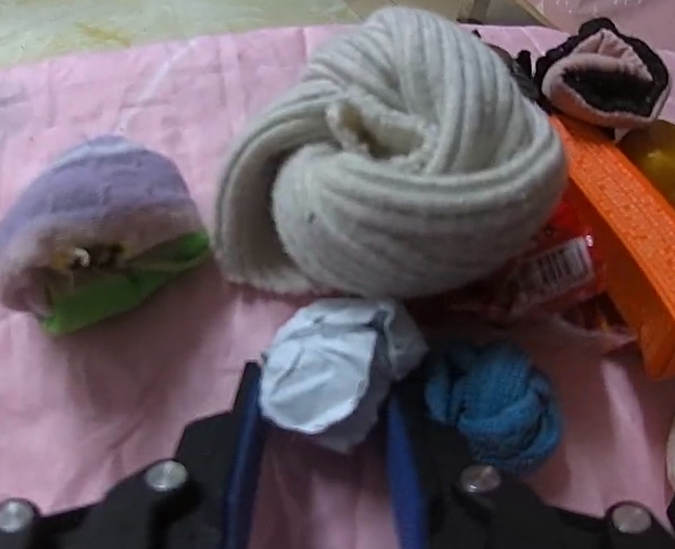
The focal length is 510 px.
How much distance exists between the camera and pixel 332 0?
64.19 inches

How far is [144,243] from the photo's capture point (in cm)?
11.6

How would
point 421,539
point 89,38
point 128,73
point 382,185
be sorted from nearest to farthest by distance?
point 421,539 < point 382,185 < point 128,73 < point 89,38

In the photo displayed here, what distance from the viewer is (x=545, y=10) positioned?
50.77 inches

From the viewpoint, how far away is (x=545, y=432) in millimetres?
103

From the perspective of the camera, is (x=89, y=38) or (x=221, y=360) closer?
(x=221, y=360)

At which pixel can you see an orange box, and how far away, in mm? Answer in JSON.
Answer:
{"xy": [650, 247], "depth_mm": 113}

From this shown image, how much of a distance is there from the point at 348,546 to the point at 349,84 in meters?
0.108

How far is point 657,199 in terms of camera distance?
0.123m

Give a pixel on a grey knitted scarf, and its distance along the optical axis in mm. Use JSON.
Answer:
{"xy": [395, 180], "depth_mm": 90}

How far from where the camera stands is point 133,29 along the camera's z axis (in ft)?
4.736

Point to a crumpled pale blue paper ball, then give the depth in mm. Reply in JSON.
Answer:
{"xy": [333, 369], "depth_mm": 103}

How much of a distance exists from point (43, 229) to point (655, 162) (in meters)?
0.177

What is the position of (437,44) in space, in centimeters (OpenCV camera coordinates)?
(2.1, -4.8, 9.6)

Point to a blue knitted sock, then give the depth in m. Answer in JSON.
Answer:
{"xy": [493, 403], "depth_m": 0.104}

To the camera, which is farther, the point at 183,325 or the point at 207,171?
the point at 207,171

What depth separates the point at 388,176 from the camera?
9.0 cm

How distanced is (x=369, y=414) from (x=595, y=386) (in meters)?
0.077

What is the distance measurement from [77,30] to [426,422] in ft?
6.010

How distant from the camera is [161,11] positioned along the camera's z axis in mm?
1510

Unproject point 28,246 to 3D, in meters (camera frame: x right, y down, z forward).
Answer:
(-0.066, -0.006, 0.094)
